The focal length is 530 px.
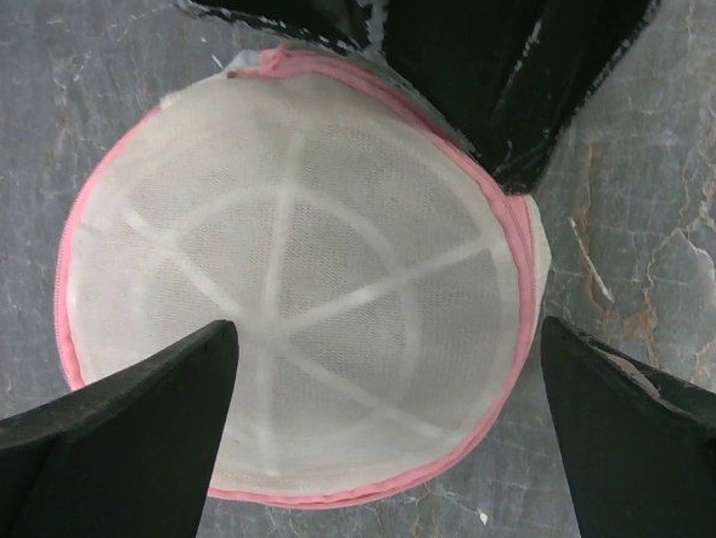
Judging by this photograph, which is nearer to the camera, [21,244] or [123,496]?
[123,496]

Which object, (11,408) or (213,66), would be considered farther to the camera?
(11,408)

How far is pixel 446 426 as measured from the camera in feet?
0.55

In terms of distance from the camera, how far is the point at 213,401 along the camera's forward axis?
131 millimetres

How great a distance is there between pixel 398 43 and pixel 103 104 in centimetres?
22.4

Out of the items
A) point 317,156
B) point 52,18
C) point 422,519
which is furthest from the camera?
point 52,18

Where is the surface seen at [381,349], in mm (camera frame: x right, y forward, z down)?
(7, 157, 24)

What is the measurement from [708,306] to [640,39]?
9.4 cm

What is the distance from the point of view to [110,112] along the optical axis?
0.947 ft

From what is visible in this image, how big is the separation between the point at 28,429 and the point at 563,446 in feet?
0.36

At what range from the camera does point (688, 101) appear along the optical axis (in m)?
0.17

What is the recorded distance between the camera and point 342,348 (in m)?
0.16

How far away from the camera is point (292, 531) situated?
0.895 ft

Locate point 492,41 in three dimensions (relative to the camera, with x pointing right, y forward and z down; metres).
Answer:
(0.033, 0.125, -0.055)

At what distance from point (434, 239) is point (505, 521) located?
5.45 inches

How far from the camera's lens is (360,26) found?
0.373 ft

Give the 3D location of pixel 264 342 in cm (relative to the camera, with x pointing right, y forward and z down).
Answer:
(-2.8, 15.9, 2.2)

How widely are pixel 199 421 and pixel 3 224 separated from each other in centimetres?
30.1

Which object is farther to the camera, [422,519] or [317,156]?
[422,519]

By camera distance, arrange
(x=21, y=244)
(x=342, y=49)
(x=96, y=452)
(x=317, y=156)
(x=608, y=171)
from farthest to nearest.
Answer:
(x=21, y=244)
(x=608, y=171)
(x=317, y=156)
(x=342, y=49)
(x=96, y=452)

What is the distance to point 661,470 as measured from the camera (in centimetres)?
7.9

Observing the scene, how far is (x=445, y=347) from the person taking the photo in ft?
0.52

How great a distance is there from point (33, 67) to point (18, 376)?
0.20 meters
